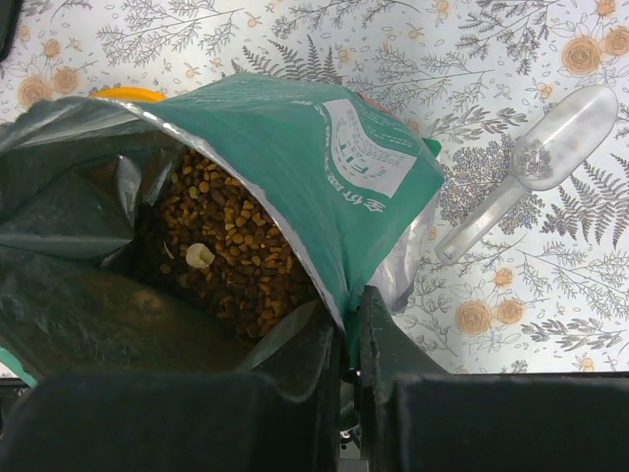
How far is the point at (94, 344) located from the point at (75, 46)? (Unit: centimetres) approx 47.1 cm
For this image, determine the depth of the point at (593, 214). (Unit: centimetres) Approximately 44.2 cm.
Tell me the distance between the point at (572, 111) and the point at (478, 255). (Unit: centimetres) About 18.3 cm apart.
What is the range offset of the point at (572, 111) behind the point at (94, 344)? (Unit: centimetres) Roughly 26.8 cm farther from the camera.
How far is the point at (347, 36) to the point at (593, 214)? (Unit: centimetres) Estimated: 33.1 cm.
What distance separates the point at (347, 36) from the camera? (Unit: centimetres) About 47.1 cm from the camera.
